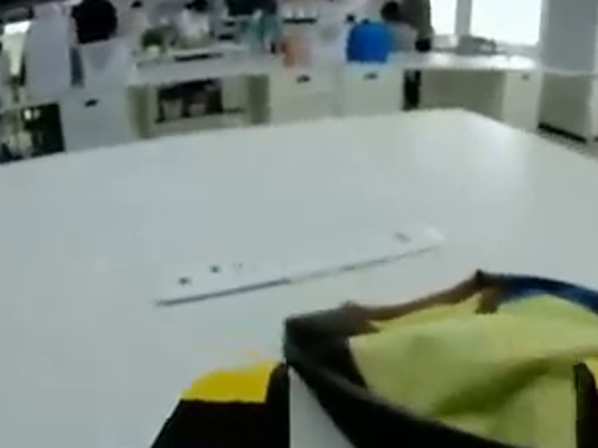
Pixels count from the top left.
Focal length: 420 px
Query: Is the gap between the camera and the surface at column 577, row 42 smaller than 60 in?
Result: No.
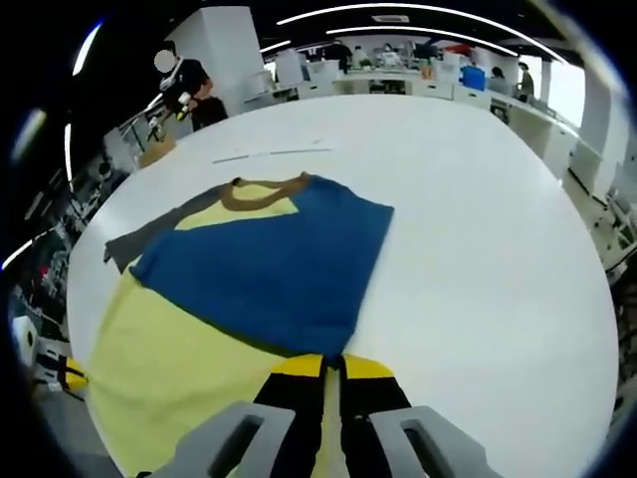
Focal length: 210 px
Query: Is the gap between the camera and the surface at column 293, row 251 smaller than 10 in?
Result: Yes.
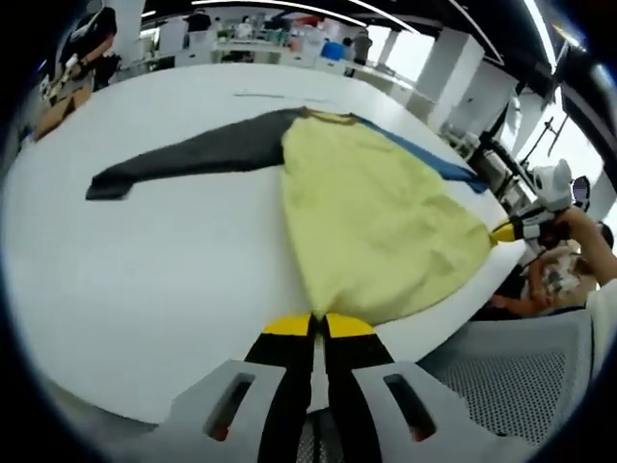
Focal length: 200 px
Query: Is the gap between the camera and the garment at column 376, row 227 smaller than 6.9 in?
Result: No.
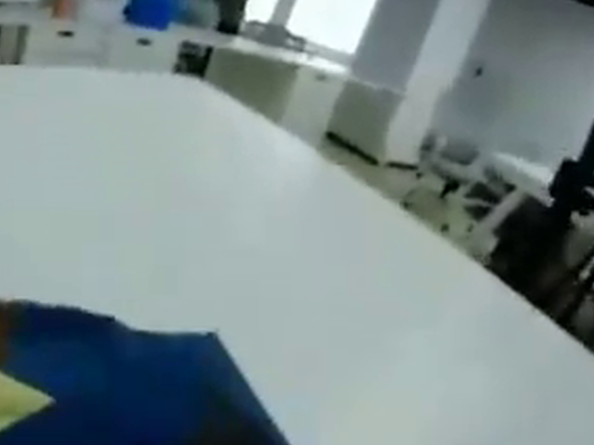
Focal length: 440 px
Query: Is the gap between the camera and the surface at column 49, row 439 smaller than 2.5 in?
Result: No.
